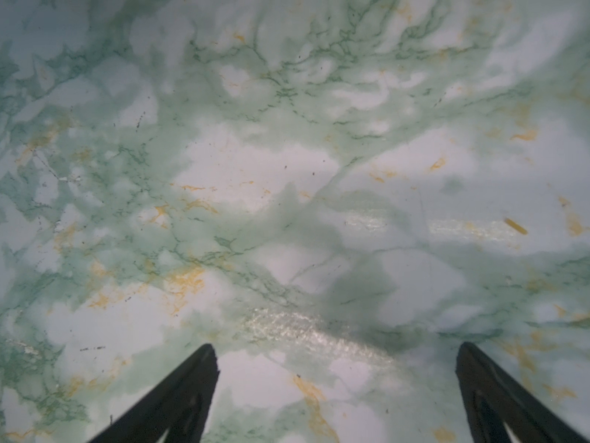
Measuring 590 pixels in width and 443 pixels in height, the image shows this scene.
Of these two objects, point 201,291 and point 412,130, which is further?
point 201,291

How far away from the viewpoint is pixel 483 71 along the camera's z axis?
107 millimetres

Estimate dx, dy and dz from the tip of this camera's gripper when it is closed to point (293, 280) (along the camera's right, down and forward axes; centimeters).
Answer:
(-1.3, -1.8, 5.0)

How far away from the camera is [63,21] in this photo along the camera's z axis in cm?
22.2

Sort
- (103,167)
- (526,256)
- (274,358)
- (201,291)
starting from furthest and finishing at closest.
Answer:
(103,167)
(201,291)
(274,358)
(526,256)

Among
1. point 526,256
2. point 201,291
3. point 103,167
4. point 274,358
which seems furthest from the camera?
point 103,167

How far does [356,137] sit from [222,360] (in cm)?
15.0

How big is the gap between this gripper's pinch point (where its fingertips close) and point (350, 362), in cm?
4.6

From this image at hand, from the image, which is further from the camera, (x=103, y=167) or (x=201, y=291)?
(x=103, y=167)

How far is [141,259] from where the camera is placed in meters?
0.191

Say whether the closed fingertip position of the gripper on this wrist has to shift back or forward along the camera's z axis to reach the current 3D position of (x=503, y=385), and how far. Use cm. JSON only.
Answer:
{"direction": "back", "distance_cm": 3.3}

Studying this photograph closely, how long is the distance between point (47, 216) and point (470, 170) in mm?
306

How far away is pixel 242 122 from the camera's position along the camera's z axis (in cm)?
15.8

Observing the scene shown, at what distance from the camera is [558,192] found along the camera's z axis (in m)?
0.095

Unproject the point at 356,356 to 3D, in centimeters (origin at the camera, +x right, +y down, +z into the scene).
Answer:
(3.4, 6.7, 13.1)

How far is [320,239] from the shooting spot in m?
0.139

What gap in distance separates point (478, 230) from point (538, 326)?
0.155 feet

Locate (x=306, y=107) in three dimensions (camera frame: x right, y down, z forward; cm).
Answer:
(0.8, -6.1, 14.1)

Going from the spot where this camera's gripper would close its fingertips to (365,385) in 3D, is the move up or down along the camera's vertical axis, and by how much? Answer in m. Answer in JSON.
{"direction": "down", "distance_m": 0.032}

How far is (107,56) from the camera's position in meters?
0.203

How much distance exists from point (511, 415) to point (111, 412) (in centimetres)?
25.1

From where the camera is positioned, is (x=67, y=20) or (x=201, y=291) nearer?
(x=201, y=291)

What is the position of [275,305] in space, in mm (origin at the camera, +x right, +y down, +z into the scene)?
(-10, 46, 150)

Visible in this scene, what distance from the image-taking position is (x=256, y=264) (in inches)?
6.10

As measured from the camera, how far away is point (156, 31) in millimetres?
185

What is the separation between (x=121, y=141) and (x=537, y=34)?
0.257 meters

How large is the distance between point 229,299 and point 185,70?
14.4 cm
